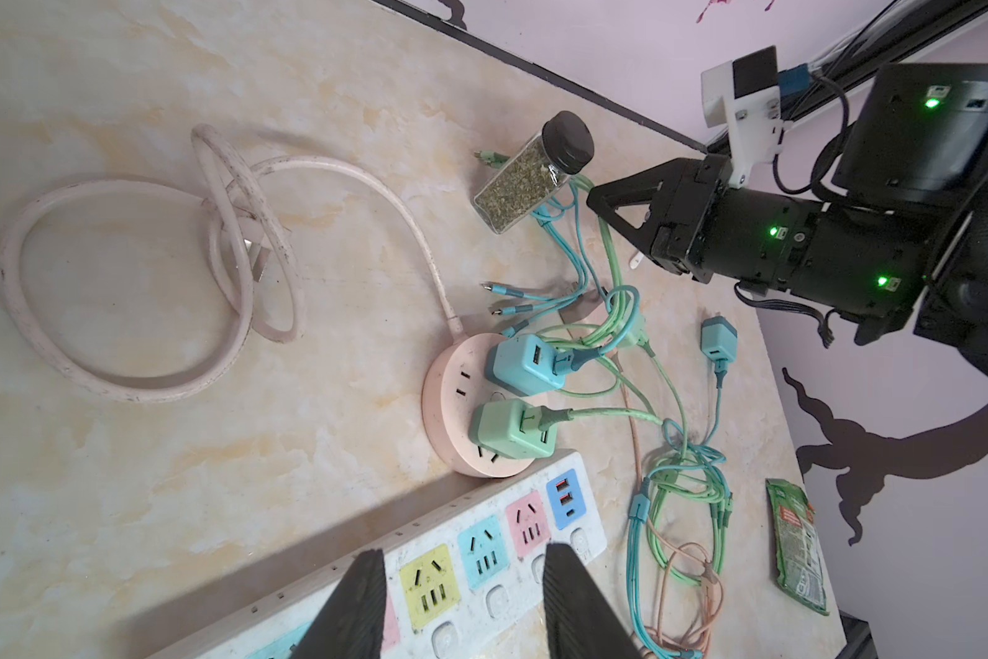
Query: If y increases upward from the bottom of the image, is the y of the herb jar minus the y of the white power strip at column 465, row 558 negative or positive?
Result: positive
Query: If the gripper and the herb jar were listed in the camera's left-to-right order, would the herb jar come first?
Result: no
